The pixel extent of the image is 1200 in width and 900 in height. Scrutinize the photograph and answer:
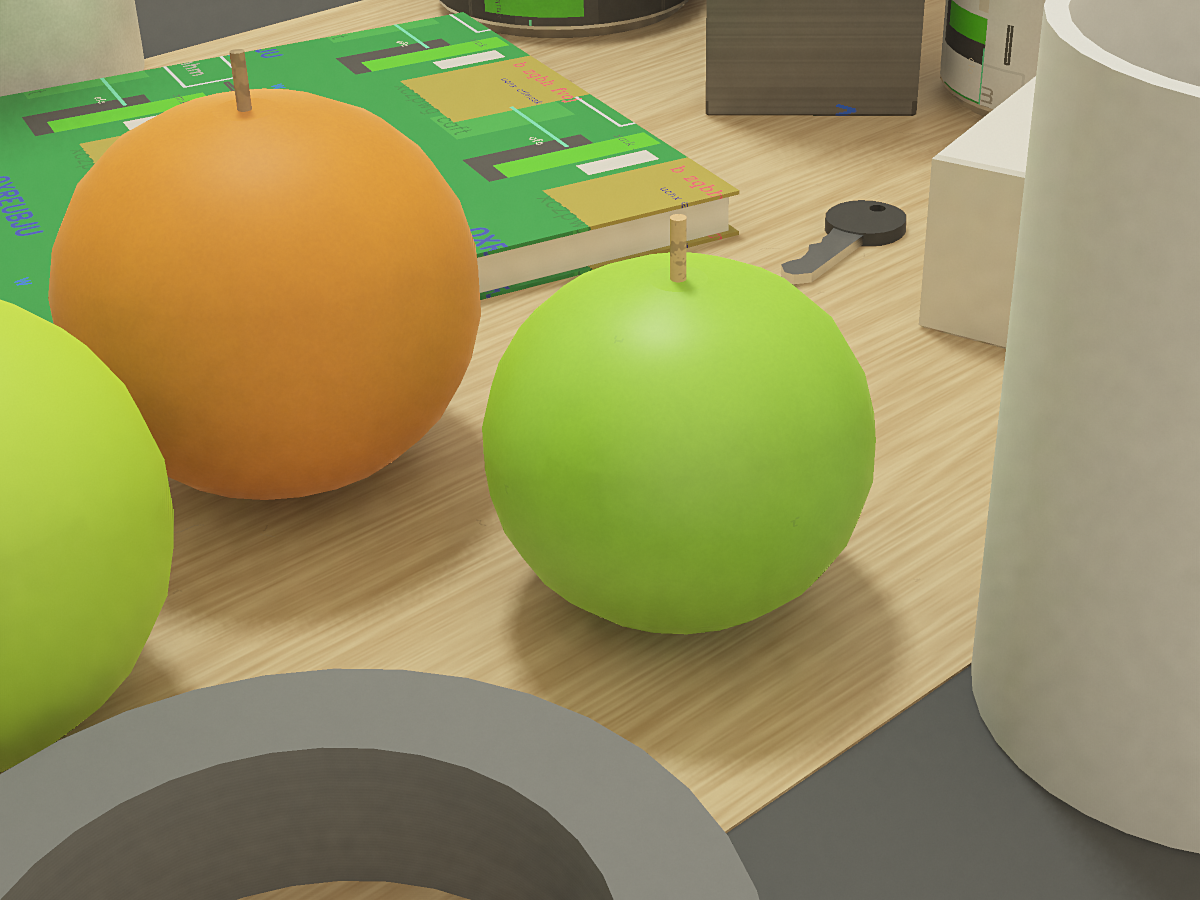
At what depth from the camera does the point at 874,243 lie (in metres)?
0.410

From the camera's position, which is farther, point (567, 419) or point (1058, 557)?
point (567, 419)

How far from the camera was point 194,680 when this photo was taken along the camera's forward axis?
0.280 m

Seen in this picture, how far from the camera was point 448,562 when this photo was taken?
1.003 ft

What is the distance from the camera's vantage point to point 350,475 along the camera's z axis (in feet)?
1.009

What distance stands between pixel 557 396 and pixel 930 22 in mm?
335

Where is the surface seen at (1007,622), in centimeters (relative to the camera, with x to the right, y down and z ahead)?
(5.9, 2.5, 25.2)

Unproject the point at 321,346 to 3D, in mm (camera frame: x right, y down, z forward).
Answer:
(-45, -17, 285)

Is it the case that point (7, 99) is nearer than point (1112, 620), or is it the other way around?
point (1112, 620)

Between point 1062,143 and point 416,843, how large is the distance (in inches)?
4.86

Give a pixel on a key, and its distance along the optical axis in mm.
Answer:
(847, 237), 409 mm

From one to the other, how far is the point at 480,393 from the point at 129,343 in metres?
0.088

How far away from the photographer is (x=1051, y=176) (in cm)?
21.9

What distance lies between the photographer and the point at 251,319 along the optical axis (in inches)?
11.06

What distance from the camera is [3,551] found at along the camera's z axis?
226 mm

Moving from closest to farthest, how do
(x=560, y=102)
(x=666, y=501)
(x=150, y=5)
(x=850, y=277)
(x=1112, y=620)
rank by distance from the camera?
(x=1112, y=620), (x=666, y=501), (x=850, y=277), (x=560, y=102), (x=150, y=5)

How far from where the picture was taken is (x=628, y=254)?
407 mm

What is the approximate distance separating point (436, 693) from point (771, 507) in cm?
5.6
